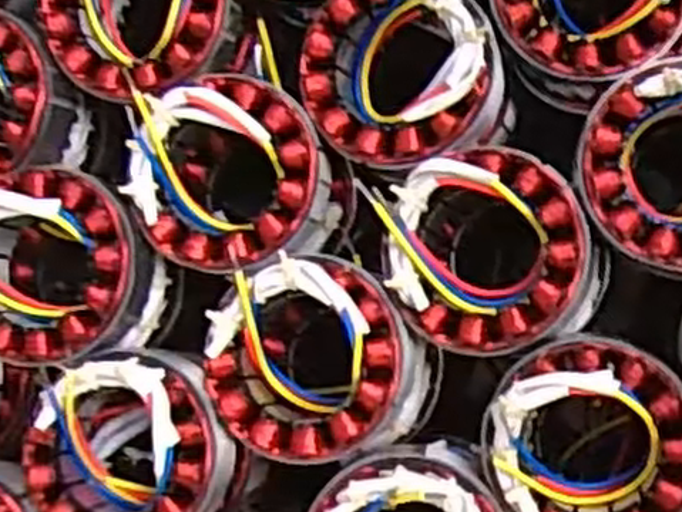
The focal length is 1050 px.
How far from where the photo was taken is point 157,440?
1.438 ft

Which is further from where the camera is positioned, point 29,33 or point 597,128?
point 29,33

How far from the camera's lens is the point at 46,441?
46.0 centimetres

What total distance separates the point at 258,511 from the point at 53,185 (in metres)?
0.180

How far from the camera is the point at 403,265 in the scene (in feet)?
1.449

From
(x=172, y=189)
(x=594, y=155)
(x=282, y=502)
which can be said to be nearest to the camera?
(x=594, y=155)

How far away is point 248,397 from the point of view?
45.2 centimetres

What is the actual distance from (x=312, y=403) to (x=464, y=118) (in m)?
0.145

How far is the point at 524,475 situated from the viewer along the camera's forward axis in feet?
1.384

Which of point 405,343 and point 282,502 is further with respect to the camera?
point 282,502

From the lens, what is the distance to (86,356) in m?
0.455

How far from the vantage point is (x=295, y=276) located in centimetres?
43.8

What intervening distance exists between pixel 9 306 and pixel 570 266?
0.247 meters

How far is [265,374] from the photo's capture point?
46.7 cm

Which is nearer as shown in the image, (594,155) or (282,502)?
(594,155)

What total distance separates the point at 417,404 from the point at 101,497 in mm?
144

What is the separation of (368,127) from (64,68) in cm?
14.2

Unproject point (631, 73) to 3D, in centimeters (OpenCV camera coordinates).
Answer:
(12.3, -7.7, 43.6)

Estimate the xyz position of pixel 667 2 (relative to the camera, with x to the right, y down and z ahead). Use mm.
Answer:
(138, -107, 433)

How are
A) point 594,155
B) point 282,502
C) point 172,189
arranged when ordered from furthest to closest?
point 282,502 → point 172,189 → point 594,155

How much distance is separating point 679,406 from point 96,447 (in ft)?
0.855

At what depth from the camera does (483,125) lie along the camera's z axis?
0.472 meters

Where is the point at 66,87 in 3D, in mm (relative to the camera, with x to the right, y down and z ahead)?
(-129, -80, 500)
